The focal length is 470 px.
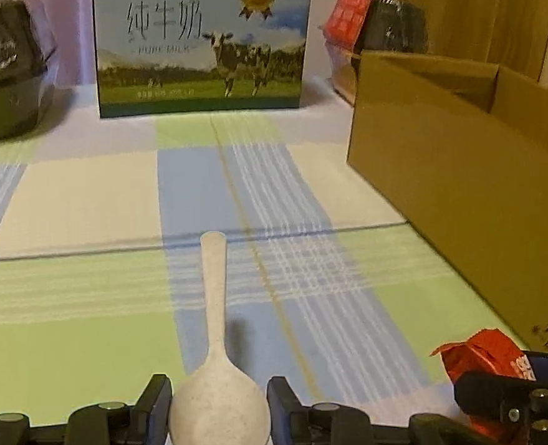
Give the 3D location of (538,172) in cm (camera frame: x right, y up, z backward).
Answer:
(17.5, 3.7, -27.2)

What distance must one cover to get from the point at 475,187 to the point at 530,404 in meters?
0.225

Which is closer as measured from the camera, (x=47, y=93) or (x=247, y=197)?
(x=247, y=197)

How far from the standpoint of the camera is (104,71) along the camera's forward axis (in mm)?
536

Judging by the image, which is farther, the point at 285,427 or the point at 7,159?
the point at 7,159

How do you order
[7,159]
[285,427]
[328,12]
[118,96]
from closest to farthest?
1. [285,427]
2. [7,159]
3. [118,96]
4. [328,12]

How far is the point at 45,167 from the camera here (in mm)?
453

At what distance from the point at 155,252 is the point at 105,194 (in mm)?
104

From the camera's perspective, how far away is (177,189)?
1.419 ft

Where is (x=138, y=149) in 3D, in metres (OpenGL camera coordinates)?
(-0.149, 0.083, -0.499)

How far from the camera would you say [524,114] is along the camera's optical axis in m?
0.497

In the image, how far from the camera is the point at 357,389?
25.8 centimetres

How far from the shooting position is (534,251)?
28.3cm

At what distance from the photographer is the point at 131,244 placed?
0.358 m

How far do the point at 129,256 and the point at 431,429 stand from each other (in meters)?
0.293

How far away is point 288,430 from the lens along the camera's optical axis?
10.6cm

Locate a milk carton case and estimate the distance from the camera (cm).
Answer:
(202, 43), 55.6 cm

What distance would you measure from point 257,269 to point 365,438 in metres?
0.263

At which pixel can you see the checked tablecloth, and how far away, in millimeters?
(12, 314), 276 millimeters

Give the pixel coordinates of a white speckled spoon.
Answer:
(215,314)
